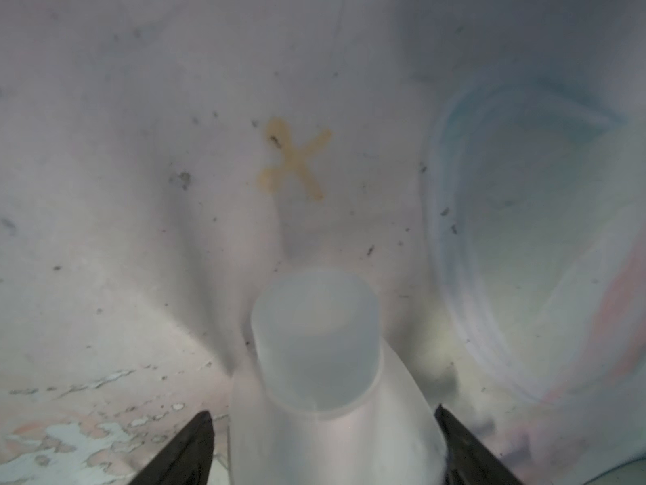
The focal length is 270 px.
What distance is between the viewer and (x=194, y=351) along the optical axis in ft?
0.315

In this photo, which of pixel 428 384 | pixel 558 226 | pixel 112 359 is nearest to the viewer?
pixel 112 359

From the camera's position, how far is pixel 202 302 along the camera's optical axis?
0.089 m

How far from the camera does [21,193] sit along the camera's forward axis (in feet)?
0.214

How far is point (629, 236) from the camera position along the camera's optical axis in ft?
0.426

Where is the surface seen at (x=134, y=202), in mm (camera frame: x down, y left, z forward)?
(-10, 50, 72)

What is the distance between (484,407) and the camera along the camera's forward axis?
170 millimetres

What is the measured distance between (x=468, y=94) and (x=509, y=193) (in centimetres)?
4.0

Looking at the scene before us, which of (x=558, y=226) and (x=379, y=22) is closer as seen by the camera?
(x=379, y=22)

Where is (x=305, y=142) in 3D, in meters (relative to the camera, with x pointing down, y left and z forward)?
(-0.025, 0.005, 0.077)

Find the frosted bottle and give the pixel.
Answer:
(317, 344)

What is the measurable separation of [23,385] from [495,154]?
6.80 inches

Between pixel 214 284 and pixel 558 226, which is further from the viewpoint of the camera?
pixel 558 226

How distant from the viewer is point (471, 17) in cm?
7.5

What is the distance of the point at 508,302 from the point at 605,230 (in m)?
0.050

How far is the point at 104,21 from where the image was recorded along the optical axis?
0.058 meters

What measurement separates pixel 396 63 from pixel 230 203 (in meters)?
0.057

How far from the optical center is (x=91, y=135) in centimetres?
6.4
